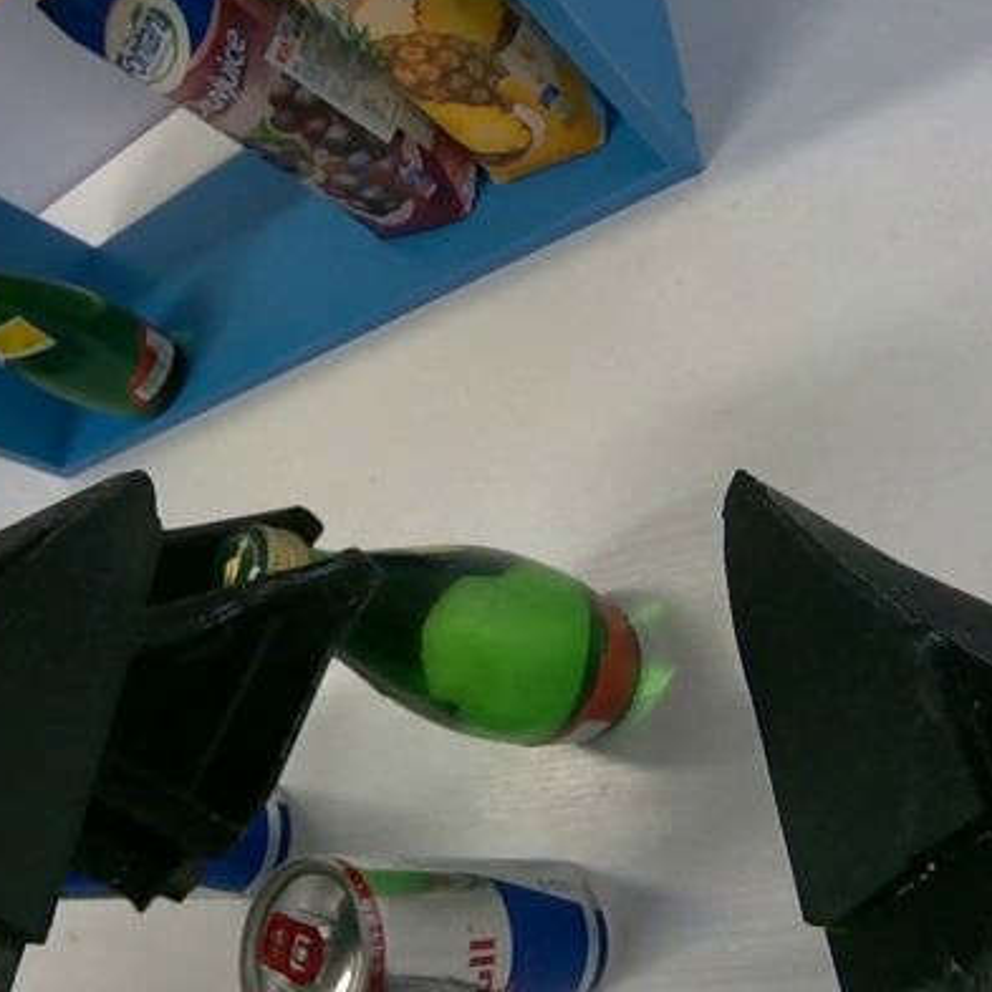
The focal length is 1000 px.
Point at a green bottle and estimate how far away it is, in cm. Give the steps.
Location: (59, 334)
Opposite edges: (7, 364), (49, 281)
Size in the image = √((49 − 7)² + (364 − 281)²) = 93 px
Real size ≈ 5.5 cm
Distance = focal length × real size ÷ size in the image = 1000 × 5.5 ÷ 93 = 59.1 cm
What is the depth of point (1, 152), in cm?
85.0
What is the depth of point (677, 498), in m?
0.413
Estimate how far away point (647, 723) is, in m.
0.386
